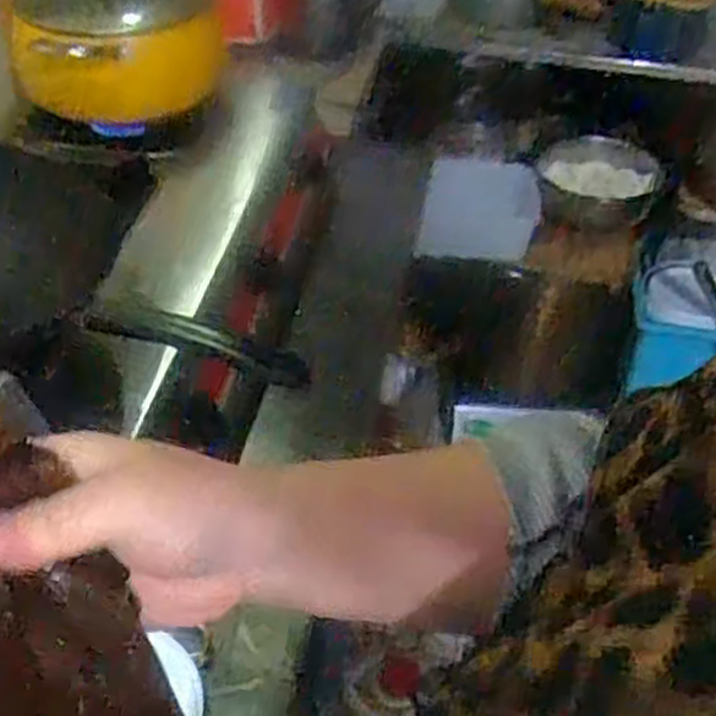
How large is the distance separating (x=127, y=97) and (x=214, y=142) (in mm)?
112

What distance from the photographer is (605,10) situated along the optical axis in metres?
1.54

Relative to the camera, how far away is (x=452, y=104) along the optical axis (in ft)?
5.11

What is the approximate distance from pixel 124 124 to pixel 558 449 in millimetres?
719

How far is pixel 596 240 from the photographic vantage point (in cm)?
162.2

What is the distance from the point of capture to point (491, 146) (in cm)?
166.8

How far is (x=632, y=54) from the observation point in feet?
5.29

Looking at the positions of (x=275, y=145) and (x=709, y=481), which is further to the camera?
(x=275, y=145)

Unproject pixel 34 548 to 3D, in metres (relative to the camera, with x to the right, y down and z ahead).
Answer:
(-0.104, 0.061, 0.276)

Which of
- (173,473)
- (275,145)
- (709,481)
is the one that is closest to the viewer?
(709,481)

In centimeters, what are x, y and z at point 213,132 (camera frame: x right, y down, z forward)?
(-16.2, -24.5, 100.9)

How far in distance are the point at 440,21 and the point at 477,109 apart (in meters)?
0.15

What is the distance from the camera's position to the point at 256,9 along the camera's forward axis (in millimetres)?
1452

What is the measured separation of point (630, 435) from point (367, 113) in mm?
1161

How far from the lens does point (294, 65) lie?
5.321ft

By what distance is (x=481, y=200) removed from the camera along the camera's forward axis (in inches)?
64.92

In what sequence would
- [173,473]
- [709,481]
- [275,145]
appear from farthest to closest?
[275,145], [173,473], [709,481]

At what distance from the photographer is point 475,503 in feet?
1.23

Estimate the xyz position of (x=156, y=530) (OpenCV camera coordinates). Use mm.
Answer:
(-69, 59, 299)

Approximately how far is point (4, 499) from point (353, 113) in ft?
4.01

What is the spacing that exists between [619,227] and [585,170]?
158 mm
